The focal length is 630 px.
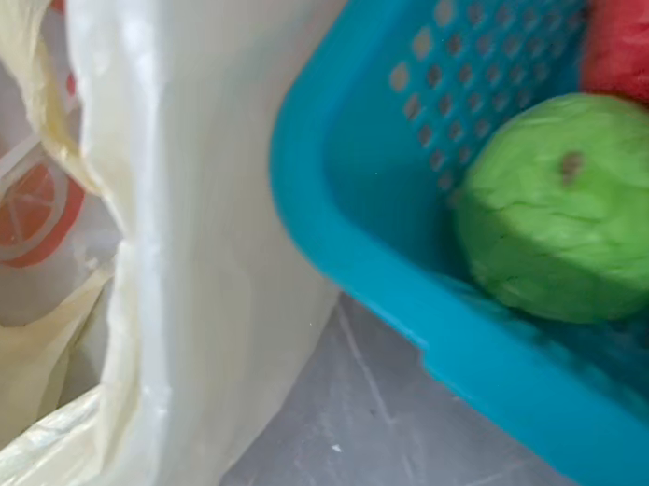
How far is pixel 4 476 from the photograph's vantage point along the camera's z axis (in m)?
0.150

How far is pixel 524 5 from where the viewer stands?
0.200 metres

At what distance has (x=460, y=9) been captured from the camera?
0.177 meters

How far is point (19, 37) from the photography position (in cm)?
15.1

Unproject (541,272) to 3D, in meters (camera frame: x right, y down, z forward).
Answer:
(0.060, 0.008, 0.189)

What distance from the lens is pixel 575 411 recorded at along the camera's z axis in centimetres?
12.8

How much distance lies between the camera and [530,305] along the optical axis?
19.8 centimetres

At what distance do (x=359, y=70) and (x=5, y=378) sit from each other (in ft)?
0.679

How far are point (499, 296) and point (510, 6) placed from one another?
0.080m

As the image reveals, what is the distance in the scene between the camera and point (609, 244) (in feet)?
0.586

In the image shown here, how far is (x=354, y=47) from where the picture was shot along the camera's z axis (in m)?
0.156

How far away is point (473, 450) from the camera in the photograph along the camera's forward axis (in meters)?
0.227

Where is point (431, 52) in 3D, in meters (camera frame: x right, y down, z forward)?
(0.027, -0.047, 0.175)

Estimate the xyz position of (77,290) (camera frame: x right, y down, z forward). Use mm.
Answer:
(-116, 21, 278)

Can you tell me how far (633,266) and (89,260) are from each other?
0.217 metres
